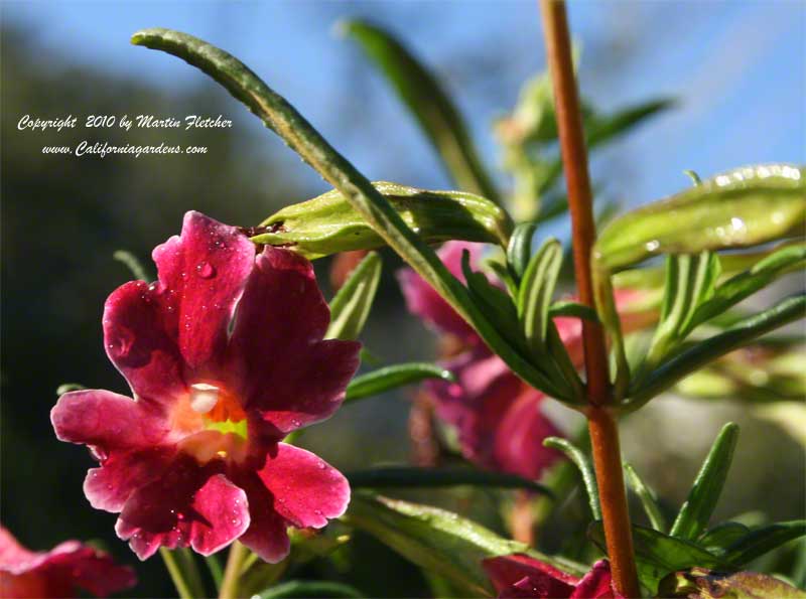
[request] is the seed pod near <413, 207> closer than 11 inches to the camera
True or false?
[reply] True
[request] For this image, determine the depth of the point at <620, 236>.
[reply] Approximately 5 inches
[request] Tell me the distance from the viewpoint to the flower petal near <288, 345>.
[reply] Approximately 6 inches
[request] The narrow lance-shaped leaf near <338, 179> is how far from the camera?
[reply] Approximately 5 inches
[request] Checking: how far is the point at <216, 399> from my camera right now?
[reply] Approximately 6 inches
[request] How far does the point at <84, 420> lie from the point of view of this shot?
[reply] Approximately 6 inches
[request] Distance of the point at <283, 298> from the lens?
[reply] Approximately 6 inches
